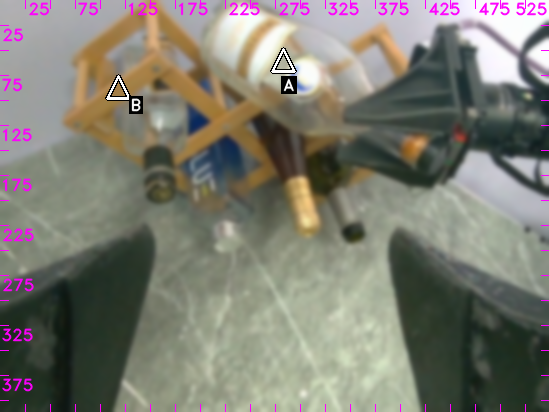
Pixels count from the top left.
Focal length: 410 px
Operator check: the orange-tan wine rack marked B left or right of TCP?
left

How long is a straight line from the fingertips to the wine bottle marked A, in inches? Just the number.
8.8

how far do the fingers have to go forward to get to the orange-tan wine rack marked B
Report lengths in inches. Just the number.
9.6

